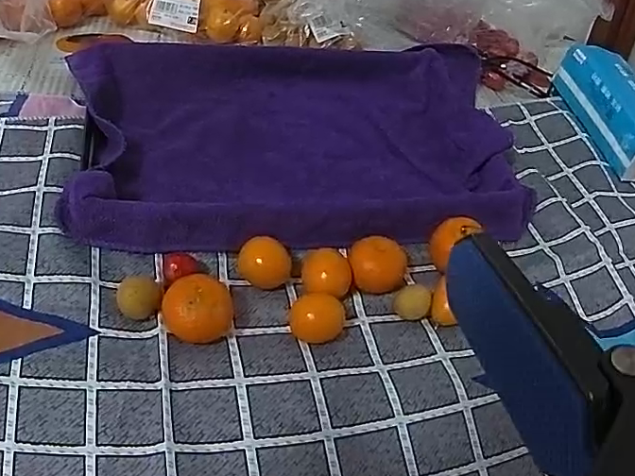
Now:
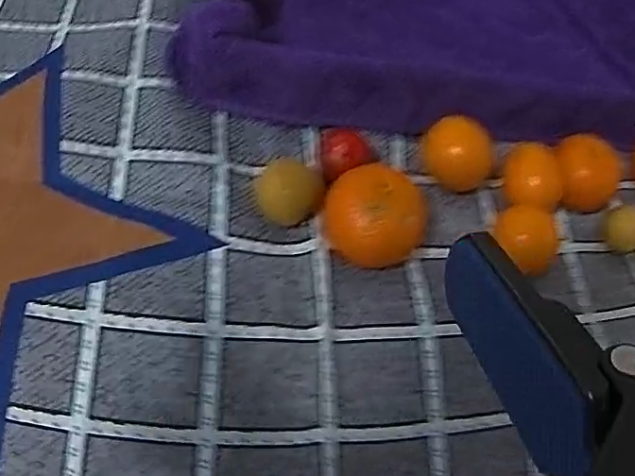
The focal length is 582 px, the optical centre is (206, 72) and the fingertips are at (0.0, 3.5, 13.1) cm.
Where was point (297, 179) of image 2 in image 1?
[144, 290]
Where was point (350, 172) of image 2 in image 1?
[178, 282]
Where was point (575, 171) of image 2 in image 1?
[362, 265]
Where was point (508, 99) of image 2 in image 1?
[308, 219]
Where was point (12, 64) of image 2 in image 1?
out of view
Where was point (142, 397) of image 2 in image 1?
[48, 428]
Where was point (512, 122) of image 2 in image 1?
[313, 234]
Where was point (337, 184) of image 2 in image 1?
[169, 290]
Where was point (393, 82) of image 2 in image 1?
[211, 219]
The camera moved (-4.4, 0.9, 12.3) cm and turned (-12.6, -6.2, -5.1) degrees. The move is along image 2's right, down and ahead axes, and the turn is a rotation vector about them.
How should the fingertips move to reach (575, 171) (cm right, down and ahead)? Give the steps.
Match in image 1: (362, 265)
Lens distortion: too large to triangulate
Depth by eye: about 23.0 cm
Right of the camera: about 17.3 cm
Down from the camera: about 4.6 cm
From the fingertips = (right, down, depth) - fingertips = (17.3, 4.6, 23.0) - (0.0, 3.5, 13.1) = (17.3, 1.1, 9.9) cm
Is that point where the fingertips would close? no
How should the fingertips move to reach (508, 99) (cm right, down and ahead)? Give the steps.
Match in image 1: (308, 219)
Lens distortion: too large to triangulate
Depth by eye: about 24.9 cm
Right of the camera: about 14.3 cm
Down from the camera: about 1.3 cm
From the fingertips = (right, down, depth) - fingertips = (14.3, 1.3, 24.9) - (0.0, 3.5, 13.1) = (14.3, -2.2, 11.8) cm
Is that point where the fingertips would close? no
